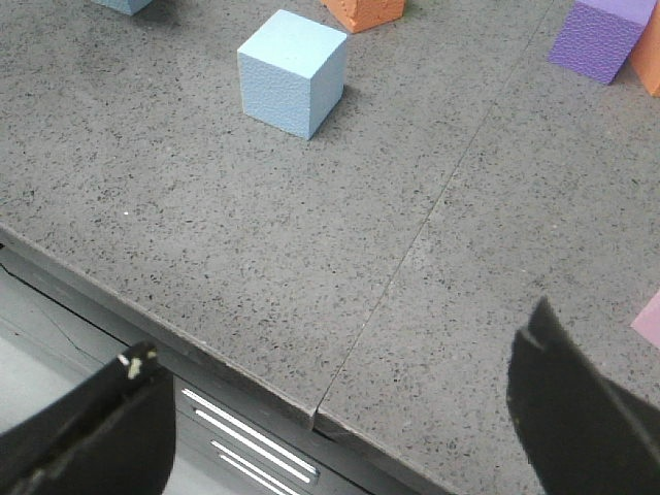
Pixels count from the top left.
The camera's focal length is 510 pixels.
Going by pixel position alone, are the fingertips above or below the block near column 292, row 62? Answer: below
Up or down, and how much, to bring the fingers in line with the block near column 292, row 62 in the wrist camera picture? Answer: up by 5.9 cm
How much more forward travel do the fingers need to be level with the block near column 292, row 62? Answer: 27.6 cm
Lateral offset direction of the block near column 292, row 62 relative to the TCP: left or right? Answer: left
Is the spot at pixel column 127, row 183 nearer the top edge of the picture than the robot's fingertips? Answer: yes
